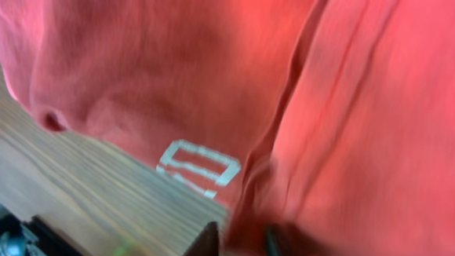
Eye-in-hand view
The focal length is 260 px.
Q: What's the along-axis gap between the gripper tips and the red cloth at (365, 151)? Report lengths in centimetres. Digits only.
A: 1.6
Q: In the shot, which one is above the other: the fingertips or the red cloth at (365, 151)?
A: the red cloth at (365, 151)
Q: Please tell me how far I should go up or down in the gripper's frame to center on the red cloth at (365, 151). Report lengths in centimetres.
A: 2.7 up
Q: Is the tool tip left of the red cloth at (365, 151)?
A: yes
